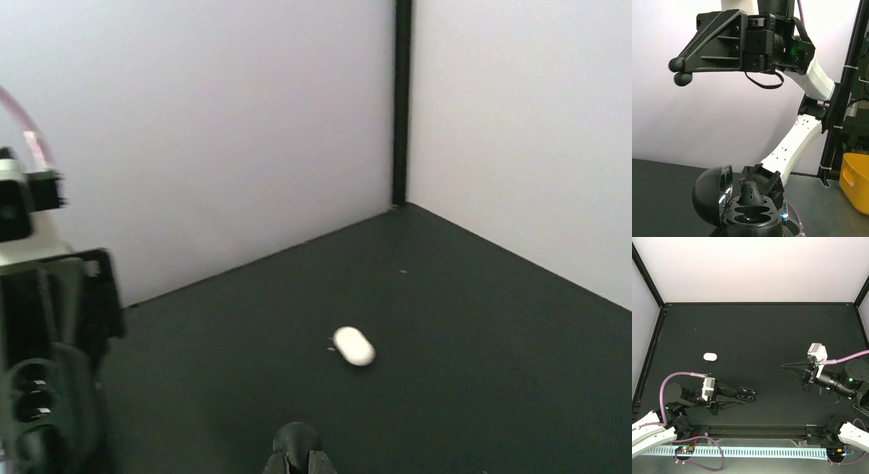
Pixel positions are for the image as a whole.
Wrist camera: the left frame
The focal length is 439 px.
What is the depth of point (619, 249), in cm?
62.7
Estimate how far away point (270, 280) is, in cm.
79.1
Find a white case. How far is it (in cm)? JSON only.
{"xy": [354, 346], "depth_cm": 60.9}
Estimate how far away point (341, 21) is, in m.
0.816
